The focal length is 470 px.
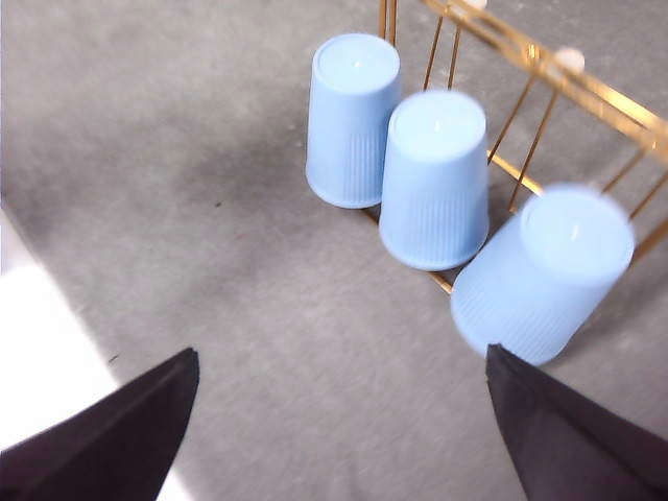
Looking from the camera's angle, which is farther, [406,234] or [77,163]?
[77,163]

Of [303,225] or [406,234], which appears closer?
[406,234]

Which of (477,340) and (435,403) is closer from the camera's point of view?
(477,340)

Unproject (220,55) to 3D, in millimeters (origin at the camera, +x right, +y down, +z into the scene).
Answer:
(-136, -216, 528)

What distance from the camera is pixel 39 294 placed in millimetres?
409

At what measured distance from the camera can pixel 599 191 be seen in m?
0.41

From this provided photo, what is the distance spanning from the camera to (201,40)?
21.29 inches

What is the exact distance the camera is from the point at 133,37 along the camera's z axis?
552 mm

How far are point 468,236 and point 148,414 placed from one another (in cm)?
26.3

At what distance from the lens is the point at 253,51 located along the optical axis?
0.53 meters

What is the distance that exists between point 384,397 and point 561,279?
17.0cm

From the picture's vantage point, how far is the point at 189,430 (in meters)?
0.35

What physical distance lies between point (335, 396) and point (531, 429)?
268 mm

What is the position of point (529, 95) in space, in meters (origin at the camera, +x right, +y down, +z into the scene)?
(0.186, -0.153, 0.469)

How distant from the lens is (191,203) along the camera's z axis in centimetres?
44.1

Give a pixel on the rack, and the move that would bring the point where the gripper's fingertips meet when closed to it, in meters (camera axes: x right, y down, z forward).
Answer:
(586, 89), offset (0.136, -0.120, 0.143)

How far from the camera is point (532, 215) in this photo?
24.1 cm

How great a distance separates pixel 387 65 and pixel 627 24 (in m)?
0.36

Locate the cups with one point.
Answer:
[353, 103]
